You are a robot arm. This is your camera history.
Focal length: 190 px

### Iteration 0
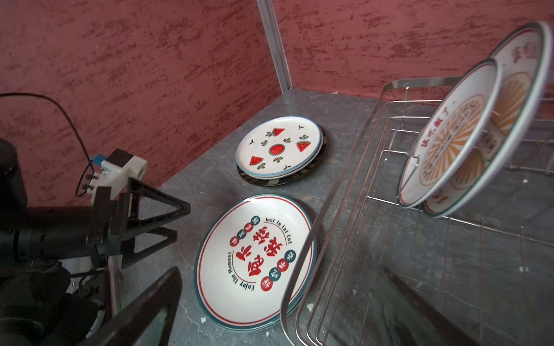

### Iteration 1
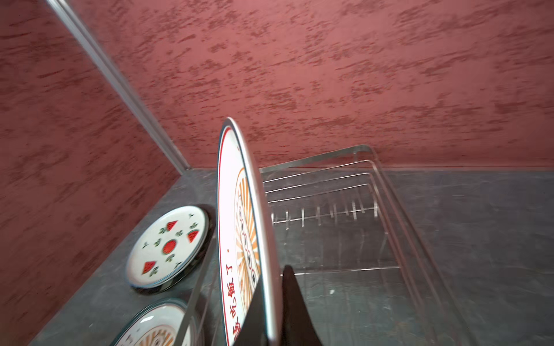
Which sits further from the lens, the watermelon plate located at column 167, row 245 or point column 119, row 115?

point column 119, row 115

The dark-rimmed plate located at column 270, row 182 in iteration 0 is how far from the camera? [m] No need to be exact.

0.40 meters

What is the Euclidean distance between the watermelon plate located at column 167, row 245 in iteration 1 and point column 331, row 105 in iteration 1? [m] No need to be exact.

0.51 meters

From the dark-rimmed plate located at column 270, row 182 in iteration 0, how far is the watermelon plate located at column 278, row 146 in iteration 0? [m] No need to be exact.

0.10 meters

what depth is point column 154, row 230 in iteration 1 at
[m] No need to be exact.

0.55 meters

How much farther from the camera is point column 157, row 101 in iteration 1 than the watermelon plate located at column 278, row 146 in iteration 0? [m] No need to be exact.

0.20 meters

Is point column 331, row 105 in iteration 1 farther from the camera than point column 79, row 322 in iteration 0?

yep

